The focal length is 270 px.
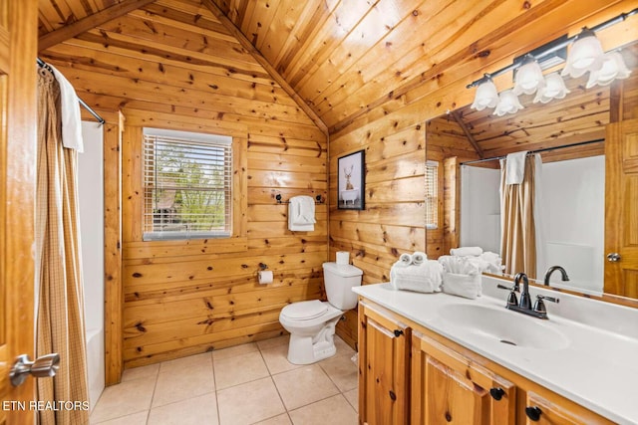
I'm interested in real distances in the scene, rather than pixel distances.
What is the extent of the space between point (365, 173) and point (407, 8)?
123cm

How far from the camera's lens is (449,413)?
1.02 meters

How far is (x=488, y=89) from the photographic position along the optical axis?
140cm

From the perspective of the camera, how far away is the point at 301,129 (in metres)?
2.87

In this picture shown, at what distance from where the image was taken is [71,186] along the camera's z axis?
4.40 ft

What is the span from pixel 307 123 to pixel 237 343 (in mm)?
2362

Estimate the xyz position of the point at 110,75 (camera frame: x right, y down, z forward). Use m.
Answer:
(-1.70, -1.12, 2.17)

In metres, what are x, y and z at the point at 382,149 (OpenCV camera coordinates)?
(0.53, -0.52, 2.23)

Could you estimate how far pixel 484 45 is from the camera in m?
1.43

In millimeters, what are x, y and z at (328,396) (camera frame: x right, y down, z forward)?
(68, 1317, 1910)

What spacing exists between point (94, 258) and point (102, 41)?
1721mm

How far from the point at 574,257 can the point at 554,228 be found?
0.47ft

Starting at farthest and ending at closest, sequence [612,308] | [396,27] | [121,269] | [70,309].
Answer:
[121,269]
[396,27]
[70,309]
[612,308]

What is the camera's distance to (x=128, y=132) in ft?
7.24

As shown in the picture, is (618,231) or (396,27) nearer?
(618,231)

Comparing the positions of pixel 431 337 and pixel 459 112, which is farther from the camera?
pixel 459 112

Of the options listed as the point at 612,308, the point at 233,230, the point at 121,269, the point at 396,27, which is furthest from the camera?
the point at 233,230

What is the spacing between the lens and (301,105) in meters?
2.83

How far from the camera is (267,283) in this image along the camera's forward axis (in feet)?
8.75

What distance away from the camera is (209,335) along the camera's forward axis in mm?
2502

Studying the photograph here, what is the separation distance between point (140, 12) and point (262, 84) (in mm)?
1105

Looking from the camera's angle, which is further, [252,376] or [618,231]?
[252,376]

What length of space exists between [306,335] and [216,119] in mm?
2112
